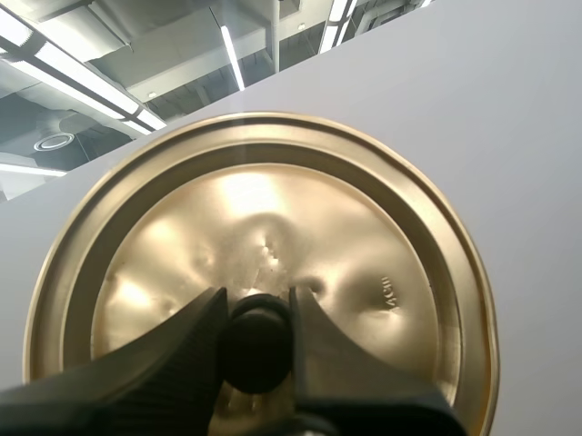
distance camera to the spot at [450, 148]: 295 mm.
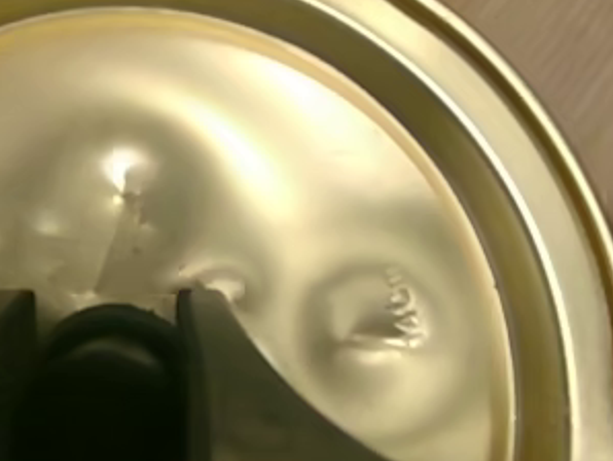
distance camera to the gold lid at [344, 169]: 145 mm.
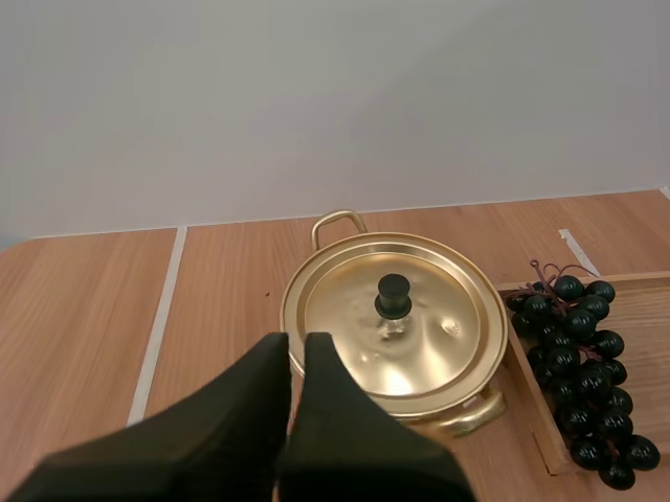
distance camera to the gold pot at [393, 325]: 298 mm.
